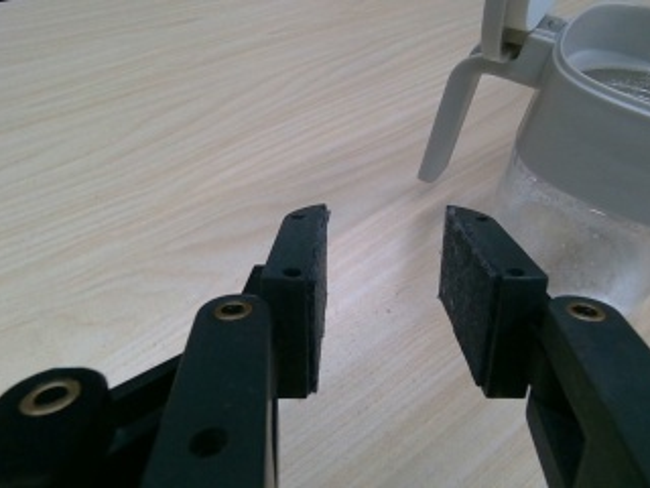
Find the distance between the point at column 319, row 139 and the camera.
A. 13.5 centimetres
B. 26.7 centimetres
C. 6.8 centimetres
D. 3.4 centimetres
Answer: B. 26.7 centimetres
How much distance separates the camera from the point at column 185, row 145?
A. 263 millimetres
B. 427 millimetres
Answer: A. 263 millimetres
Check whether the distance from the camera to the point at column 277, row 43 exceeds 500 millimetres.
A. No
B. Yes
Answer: A. No
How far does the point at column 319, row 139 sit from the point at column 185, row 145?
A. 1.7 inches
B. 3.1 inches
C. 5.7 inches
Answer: B. 3.1 inches
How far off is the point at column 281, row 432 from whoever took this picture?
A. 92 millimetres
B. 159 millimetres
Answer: B. 159 millimetres
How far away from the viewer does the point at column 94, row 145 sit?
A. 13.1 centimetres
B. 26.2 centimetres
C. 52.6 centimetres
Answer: B. 26.2 centimetres
